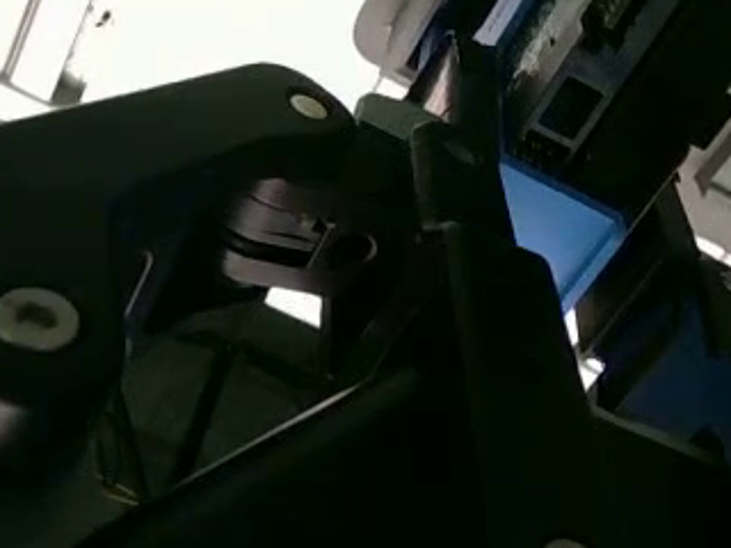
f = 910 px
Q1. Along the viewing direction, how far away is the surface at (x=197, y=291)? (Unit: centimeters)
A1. 10.5

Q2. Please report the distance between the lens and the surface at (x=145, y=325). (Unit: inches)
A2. 3.9

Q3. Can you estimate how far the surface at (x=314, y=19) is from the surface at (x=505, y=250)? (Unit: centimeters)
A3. 20.0

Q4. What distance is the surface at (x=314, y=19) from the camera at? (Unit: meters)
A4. 0.277

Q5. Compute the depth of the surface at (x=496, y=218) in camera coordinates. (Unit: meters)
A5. 0.102

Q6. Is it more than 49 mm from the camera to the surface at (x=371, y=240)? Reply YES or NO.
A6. YES

